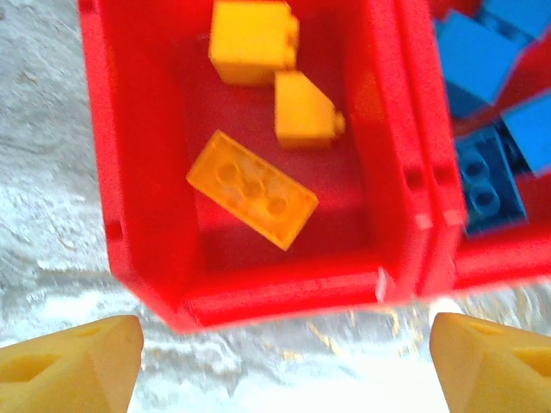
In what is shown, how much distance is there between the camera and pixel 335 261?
0.575ft

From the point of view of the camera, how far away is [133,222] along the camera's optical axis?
13.0cm

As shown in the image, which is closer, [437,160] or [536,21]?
[437,160]

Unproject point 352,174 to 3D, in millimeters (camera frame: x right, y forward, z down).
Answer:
(42, 195, -19)

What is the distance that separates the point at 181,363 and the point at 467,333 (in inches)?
6.93

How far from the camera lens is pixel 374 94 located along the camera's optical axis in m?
0.13

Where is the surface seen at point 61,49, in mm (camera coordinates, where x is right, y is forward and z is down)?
(-141, 216, -102)

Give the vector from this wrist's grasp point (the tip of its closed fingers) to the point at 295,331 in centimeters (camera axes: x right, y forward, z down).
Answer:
(0.8, 10.5, 3.8)

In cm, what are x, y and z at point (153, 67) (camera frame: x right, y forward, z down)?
(-6.5, 17.2, -7.1)

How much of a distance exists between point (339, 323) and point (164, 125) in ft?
0.48

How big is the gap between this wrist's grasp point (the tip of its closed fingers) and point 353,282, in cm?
6.9

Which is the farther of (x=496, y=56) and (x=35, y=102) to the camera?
(x=35, y=102)

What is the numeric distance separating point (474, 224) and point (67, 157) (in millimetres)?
241

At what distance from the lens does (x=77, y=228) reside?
0.692 ft

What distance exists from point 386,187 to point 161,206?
101 mm

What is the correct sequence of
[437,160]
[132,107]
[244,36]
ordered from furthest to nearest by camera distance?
[244,36]
[132,107]
[437,160]

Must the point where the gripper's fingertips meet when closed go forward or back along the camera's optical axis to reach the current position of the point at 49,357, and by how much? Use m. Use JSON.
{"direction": "back", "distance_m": 0.023}

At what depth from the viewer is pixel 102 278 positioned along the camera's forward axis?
0.21 m

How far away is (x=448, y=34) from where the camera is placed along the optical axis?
16.2cm

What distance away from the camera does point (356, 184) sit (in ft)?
0.64

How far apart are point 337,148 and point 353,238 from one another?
5.3 cm

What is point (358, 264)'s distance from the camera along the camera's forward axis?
0.517ft

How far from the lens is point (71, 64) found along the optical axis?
215 millimetres

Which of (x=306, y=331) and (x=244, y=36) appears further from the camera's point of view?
(x=306, y=331)

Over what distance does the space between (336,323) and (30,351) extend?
0.16 meters

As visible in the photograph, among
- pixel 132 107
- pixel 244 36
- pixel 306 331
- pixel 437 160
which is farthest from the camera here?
pixel 306 331

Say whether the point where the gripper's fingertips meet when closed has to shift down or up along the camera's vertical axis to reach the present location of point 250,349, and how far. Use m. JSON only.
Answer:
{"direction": "down", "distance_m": 0.050}
